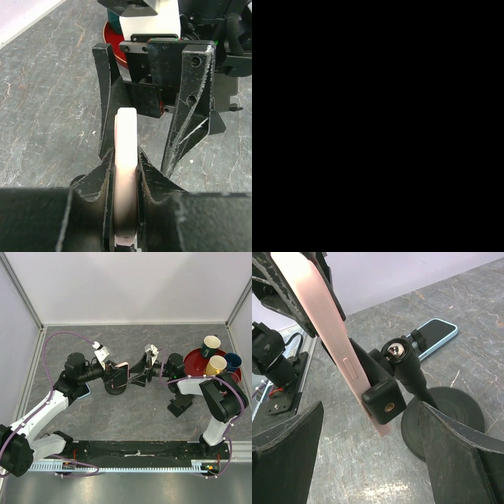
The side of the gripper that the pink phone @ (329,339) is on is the left.
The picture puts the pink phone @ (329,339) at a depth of 9.9 centimeters.
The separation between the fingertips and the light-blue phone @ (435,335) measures 31.4 centimeters.
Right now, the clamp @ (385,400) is 2.2 centimeters from the gripper tips.
